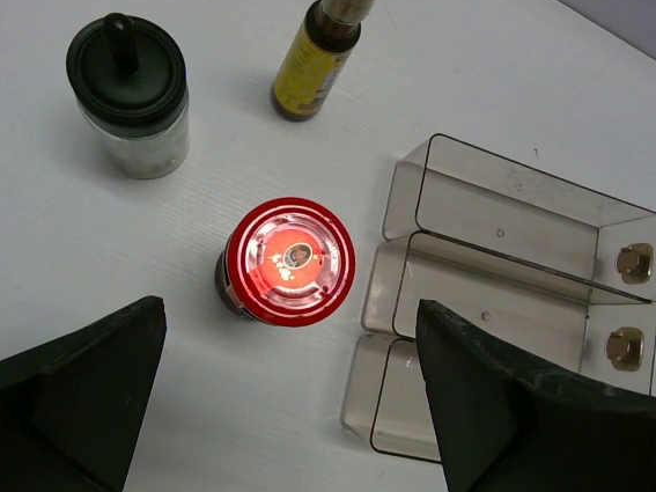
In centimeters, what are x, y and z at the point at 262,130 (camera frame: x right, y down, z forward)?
(-5.4, -9.4, 37.2)

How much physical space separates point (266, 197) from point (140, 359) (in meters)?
0.250

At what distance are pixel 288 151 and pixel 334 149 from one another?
0.040 meters

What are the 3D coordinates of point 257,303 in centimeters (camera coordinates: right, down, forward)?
(-3.4, 2.8, 21.6)

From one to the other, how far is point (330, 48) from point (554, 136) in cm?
28.4

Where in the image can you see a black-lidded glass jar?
(130, 96)

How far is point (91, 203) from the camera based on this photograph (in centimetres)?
32.6

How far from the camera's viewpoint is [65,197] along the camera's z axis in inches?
12.64

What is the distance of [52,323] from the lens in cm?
30.7

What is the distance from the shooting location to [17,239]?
1.011ft

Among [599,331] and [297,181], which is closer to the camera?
[297,181]

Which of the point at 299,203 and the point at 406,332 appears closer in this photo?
the point at 299,203

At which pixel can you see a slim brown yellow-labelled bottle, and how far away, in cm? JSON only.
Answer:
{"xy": [319, 56], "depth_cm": 28.9}

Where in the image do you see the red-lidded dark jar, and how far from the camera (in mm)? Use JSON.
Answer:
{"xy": [287, 263], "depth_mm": 225}

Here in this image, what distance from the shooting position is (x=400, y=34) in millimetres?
423

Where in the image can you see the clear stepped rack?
(522,276)

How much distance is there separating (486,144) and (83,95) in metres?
0.342

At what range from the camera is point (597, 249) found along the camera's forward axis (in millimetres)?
452

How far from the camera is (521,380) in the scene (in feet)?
0.267

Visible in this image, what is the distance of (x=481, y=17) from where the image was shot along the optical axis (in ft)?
1.483
